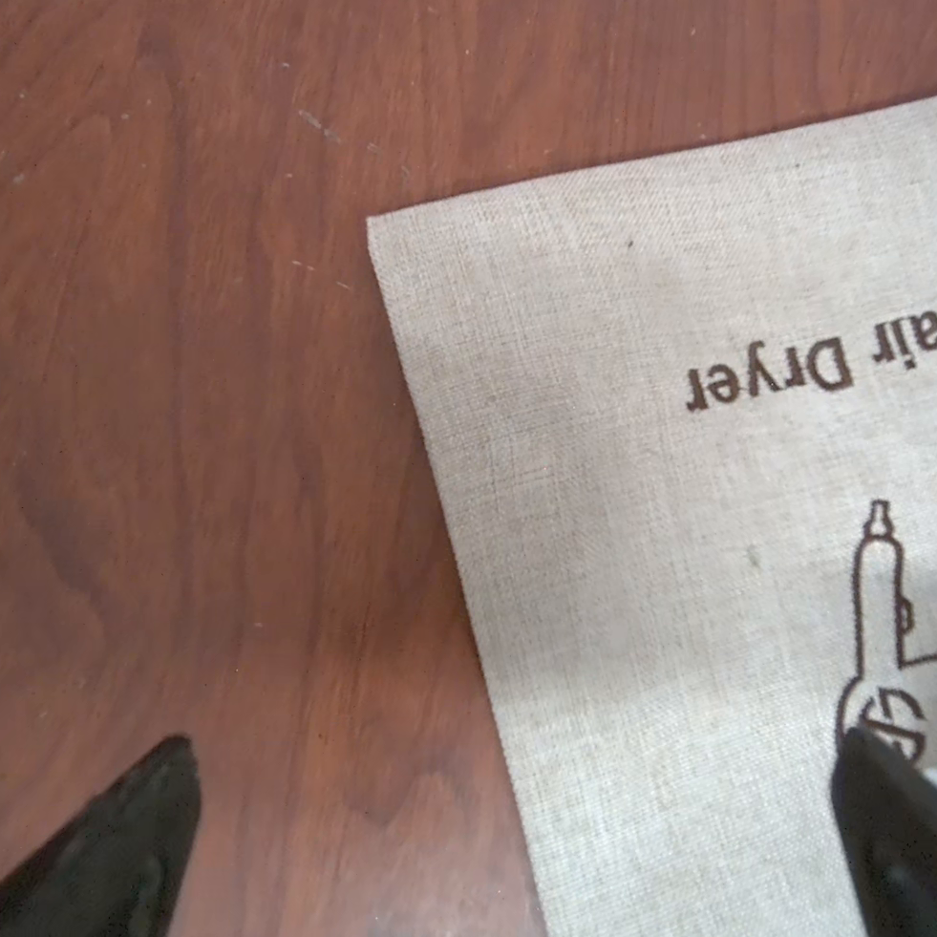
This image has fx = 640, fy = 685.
How far must the fingertips go to be at the beige cloth bag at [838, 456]?
Options: 5.6 centimeters | 11.1 centimeters | 15.7 centimeters | 7.9 centimeters
11.1 centimeters
